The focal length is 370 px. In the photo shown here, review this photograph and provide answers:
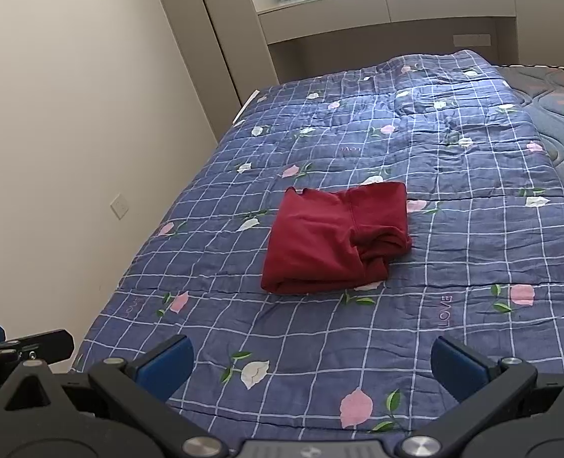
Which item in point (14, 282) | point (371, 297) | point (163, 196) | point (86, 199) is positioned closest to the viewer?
point (371, 297)

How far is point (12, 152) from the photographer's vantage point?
1098 mm

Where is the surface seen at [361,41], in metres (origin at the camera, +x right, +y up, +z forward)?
(0.460, 1.153, 2.024)

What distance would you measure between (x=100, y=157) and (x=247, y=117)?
720 millimetres

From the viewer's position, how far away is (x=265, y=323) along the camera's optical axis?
0.60m

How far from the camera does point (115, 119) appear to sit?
1596mm

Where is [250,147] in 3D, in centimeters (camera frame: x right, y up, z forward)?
(-9.9, 25.3, 113.0)

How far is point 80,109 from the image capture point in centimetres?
139.9

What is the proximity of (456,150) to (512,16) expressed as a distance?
4.398 feet

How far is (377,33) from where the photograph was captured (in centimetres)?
196.8

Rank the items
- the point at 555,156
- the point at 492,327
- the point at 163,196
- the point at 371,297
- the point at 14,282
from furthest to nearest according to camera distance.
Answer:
the point at 163,196 → the point at 14,282 → the point at 555,156 → the point at 371,297 → the point at 492,327

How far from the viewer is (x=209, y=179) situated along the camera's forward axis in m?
1.05

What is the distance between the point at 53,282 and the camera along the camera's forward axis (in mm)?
1261

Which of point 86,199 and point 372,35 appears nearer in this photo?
point 86,199

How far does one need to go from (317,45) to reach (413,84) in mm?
1193

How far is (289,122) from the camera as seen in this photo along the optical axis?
1197 mm

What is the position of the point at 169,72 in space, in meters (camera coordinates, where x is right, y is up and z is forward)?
(-0.661, 0.904, 1.938)

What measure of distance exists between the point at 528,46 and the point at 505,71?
59.4 centimetres

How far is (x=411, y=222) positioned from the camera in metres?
0.65

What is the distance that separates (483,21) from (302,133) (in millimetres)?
1667

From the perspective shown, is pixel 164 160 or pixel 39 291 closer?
pixel 39 291

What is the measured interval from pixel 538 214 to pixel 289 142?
71.8cm

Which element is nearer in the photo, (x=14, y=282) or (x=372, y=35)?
(x=14, y=282)
